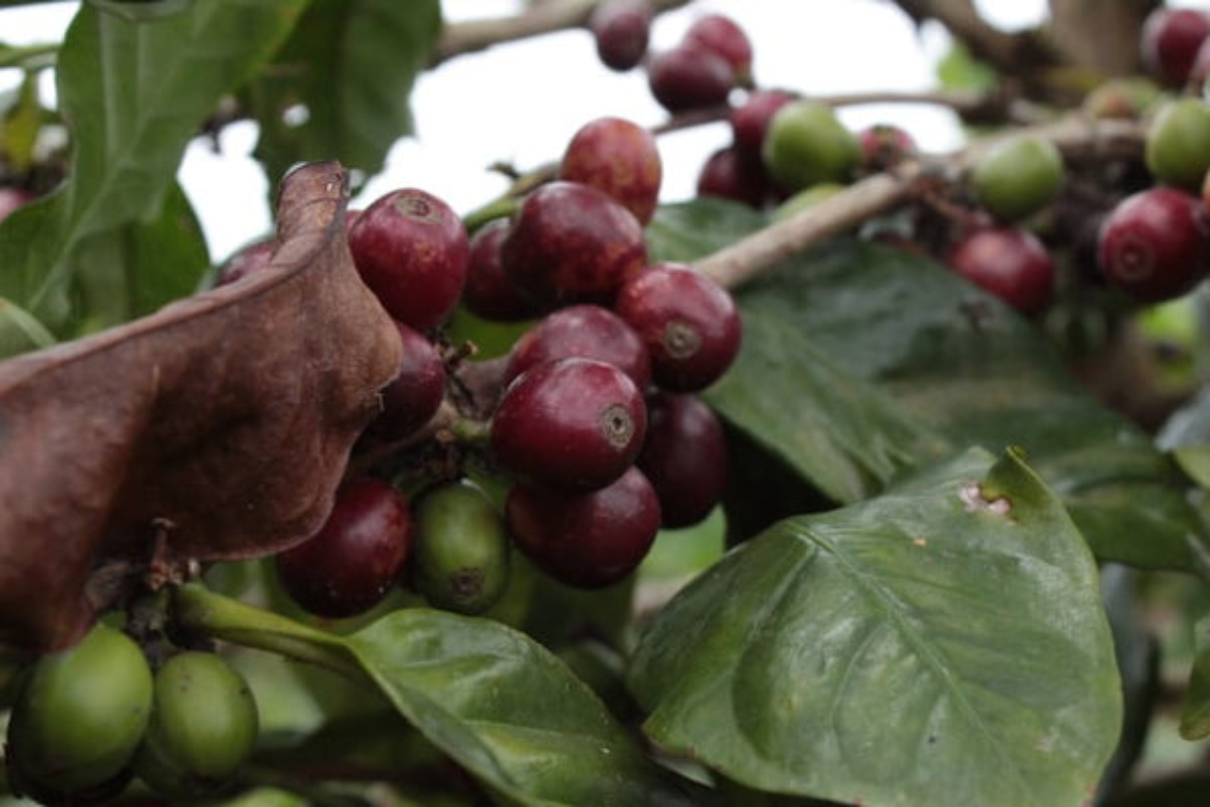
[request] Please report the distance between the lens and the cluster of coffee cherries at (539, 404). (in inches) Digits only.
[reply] 9.3
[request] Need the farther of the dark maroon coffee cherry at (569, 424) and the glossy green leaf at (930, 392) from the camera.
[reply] glossy green leaf
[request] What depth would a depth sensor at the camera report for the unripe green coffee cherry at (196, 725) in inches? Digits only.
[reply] 8.8
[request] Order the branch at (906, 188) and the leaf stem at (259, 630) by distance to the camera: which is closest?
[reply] leaf stem
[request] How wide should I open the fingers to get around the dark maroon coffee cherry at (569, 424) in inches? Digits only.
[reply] 0.6
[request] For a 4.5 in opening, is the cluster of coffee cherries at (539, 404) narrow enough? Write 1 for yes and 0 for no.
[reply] 1
